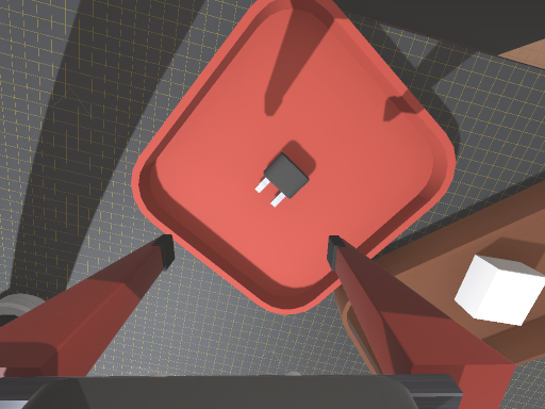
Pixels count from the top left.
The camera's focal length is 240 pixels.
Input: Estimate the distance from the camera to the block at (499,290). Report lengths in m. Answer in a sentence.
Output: In camera coordinates, the block at (499,290) has a depth of 0.252 metres.
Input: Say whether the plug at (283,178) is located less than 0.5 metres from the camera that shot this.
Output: Yes
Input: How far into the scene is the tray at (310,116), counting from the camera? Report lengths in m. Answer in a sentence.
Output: The picture puts the tray at (310,116) at a depth of 0.235 metres.
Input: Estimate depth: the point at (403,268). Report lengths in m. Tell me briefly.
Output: The point at (403,268) is at a depth of 0.246 metres.
